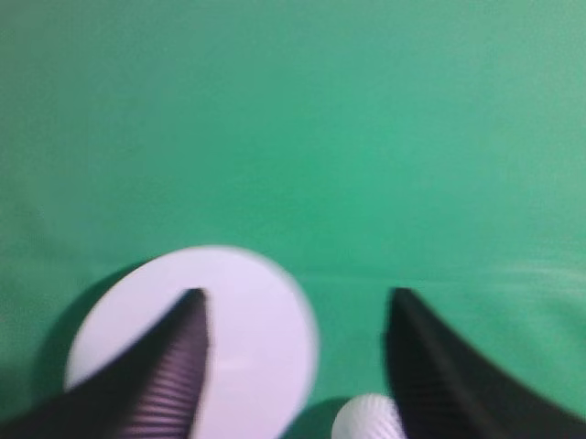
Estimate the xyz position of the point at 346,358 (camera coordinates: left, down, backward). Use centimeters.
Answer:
(-2.3, 6.9, -20.6)

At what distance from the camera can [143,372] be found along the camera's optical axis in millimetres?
77

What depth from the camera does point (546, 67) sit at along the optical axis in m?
0.211

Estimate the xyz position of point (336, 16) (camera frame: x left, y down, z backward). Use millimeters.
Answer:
(-19, -89, -211)

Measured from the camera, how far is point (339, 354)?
0.676 ft

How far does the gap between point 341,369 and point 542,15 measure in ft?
0.624

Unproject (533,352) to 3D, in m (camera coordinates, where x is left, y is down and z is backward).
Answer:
(-0.107, 0.066, -0.205)

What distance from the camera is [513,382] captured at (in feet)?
0.254

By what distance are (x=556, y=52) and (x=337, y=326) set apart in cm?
16.4

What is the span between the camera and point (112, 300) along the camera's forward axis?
0.207 metres

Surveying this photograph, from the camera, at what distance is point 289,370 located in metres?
0.202

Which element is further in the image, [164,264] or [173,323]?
[164,264]

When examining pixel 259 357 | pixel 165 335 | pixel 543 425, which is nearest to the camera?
pixel 543 425

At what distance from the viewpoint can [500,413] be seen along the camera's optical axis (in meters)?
0.067

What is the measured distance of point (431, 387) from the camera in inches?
3.25

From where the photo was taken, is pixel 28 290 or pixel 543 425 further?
pixel 28 290

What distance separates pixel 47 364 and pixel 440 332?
192 millimetres

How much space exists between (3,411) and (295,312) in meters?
0.142

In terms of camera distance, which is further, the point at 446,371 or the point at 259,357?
the point at 259,357

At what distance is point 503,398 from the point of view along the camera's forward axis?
2.81 inches

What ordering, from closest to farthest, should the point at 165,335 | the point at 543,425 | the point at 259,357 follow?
the point at 543,425 < the point at 165,335 < the point at 259,357

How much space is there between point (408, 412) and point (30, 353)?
0.183 m

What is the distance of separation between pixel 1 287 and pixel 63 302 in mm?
27
